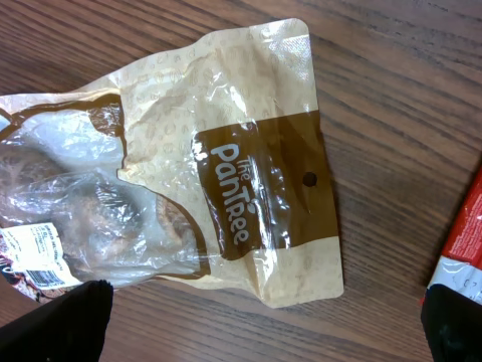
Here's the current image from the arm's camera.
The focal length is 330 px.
- Please say if the PanTree bag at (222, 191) is on the left or right of the tool.
- left
- How far forward along the gripper's pointing direction does the PanTree bag sit relative to the gripper's fingertips? Answer in millimetres.
- 73 millimetres
